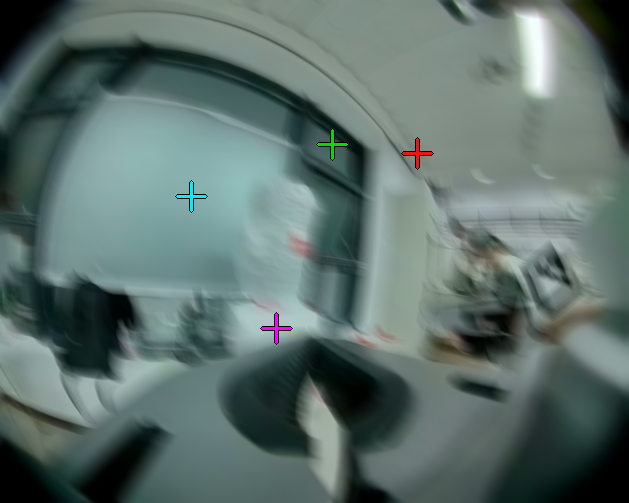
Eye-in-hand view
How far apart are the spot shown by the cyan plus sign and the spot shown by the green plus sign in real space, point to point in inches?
59.9 inches
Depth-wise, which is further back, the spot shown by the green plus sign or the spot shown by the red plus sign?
the spot shown by the red plus sign
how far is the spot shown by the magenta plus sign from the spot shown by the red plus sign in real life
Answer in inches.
119.6 inches
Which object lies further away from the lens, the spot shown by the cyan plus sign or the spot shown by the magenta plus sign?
the spot shown by the cyan plus sign
